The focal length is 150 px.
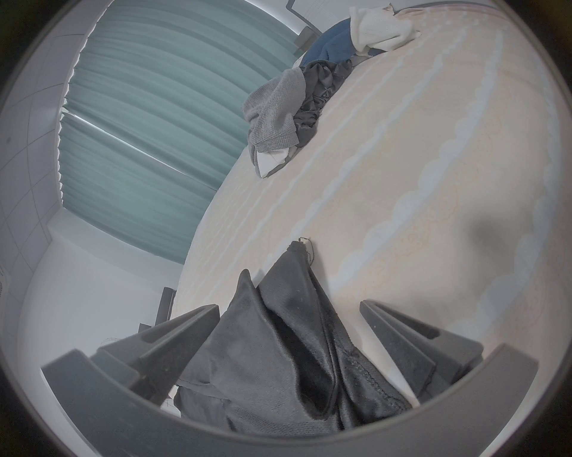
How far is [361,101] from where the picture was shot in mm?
173

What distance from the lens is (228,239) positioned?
0.381m

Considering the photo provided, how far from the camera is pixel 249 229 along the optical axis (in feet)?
0.957

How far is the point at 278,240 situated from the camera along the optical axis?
0.197 metres

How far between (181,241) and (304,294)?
2.466 m

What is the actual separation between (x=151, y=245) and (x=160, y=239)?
0.221 meters

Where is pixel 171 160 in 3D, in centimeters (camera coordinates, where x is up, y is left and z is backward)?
(70.8, 119.2, -130.7)

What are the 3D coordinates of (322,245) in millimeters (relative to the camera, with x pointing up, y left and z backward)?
(-15, -33, -138)

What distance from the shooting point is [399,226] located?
89 millimetres

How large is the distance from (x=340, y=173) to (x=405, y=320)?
143 mm

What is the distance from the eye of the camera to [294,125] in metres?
0.231

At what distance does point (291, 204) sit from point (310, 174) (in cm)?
4.8

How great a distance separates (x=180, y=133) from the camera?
45.91 inches

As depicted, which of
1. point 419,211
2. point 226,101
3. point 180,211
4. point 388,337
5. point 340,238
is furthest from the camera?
point 180,211

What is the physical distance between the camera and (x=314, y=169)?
19.8cm

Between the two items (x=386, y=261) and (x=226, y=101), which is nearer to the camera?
(x=386, y=261)

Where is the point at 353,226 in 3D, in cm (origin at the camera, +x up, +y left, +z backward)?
(0.1, -5.5, -11.9)

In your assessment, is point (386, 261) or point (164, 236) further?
point (164, 236)

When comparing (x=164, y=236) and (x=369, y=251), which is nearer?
(x=369, y=251)

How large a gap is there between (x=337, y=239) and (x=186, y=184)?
6.150 feet

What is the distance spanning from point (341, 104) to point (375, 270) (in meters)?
0.277

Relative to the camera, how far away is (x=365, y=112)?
0.519 feet

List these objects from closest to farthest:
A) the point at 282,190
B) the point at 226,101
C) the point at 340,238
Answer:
1. the point at 340,238
2. the point at 282,190
3. the point at 226,101
